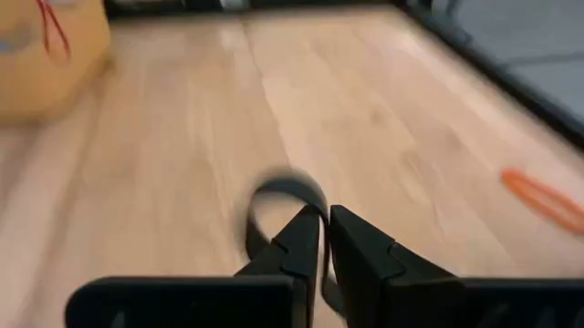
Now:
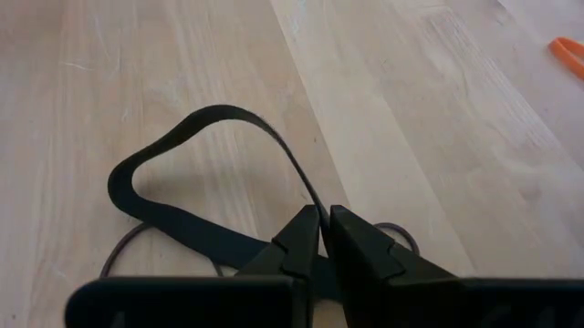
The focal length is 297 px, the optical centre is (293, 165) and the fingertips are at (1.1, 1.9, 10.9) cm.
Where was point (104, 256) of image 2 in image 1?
out of view
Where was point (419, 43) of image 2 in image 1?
[397, 174]
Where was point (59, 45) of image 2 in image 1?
[133, 188]
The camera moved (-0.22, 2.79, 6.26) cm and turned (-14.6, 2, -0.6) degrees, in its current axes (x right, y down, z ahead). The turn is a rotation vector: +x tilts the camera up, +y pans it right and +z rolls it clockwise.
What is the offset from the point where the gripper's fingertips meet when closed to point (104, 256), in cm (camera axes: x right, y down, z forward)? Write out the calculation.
Same point in image 1: out of view, so can't triangulate
Estimated depth ≈ 12.6 cm
Right of the camera = (x - centre x) * depth / focal length = (104 - 293) * 12.6 / 297 = -8.0 cm
Down from the camera = (y - centre y) * depth / focal length = (256 - 165) * 12.6 / 297 = 3.9 cm
From the fingertips = (right, down, depth) - fingertips = (-8.0, 3.9, 12.6) - (1.1, 1.9, 10.9) = (-9.1, 2.0, 1.7) cm
Between the fingers? no
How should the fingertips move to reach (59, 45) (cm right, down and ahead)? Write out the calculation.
Same point in image 1: (133, 188)
Lens distortion: small
With the camera's turn undone = (133, 188) rotated by (14.6, -2, 0.6) degrees = (117, 110)
Disparity in y = 110 - 45 = 65 px
Pixels from centre = 110 - 165 = -55 px
Depth = (focal length * move down - pixels from centre * move ahead) / disparity = (297 * 2.79 - (-55) * 6.26) / 65 = (828.63 - (-344.3)) / 65 = 1172.93 / 65 = 18.0 cm
Right of the camera ≈ -14.4 cm
Down from the camera ≈ -7.4 cm
From the fingertips = (right, down, depth) - fingertips = (-14.4, -7.4, 18.0) - (1.1, 1.9, 10.9) = (-15.5, -9.3, 7.1) cm
Between the fingers? no
